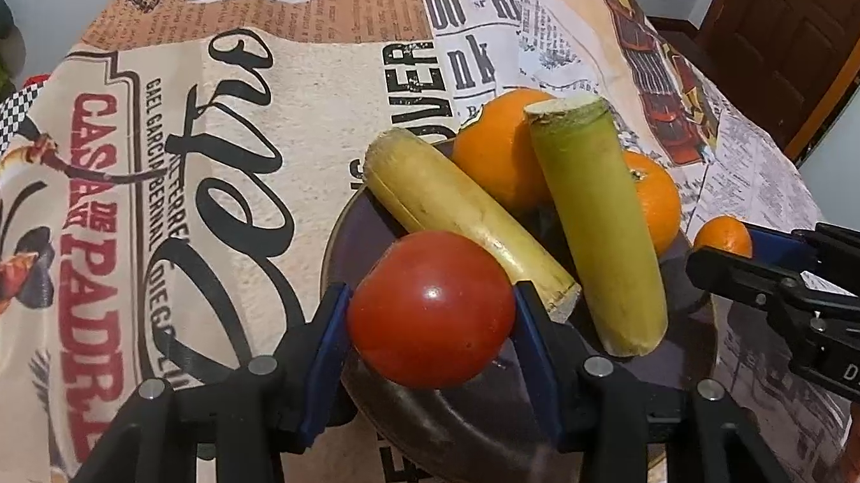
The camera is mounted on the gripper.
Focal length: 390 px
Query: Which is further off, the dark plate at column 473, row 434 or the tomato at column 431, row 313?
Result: the dark plate
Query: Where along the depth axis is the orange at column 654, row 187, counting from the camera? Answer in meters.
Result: 0.172 meters
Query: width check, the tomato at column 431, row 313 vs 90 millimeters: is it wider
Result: nope
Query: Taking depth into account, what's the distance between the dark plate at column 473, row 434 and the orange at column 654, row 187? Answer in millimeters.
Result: 140 millimeters
